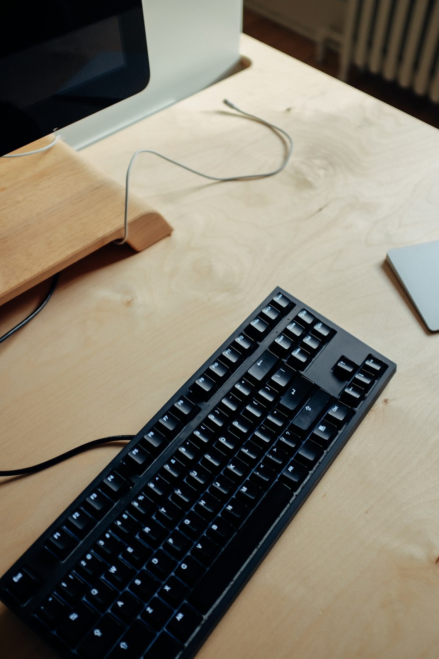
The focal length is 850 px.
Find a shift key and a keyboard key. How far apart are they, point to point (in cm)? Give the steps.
Shift key: pixel (311, 412), depth ≈ 67.0 cm
Keyboard key: pixel (239, 548), depth ≈ 61.5 cm
Offset in the image plane ≈ 11.0 cm
Depth offset = 67.0 - 61.5 = 5.5 cm
Straight-line distance = √(offset in the image plane² + depth offset²) = √(11.0² + 5.5²) = 12.3 cm
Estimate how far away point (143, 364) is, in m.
0.718
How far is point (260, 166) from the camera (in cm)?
86.8
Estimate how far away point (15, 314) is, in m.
0.746
